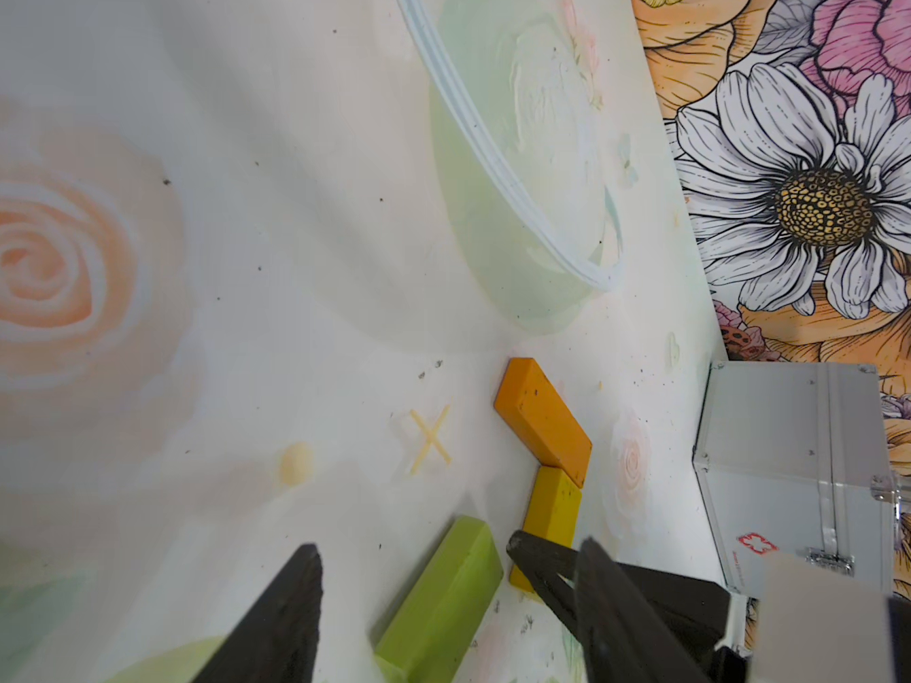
distance, fingertips to the green block at (444, 602) (cm) ... 9.7
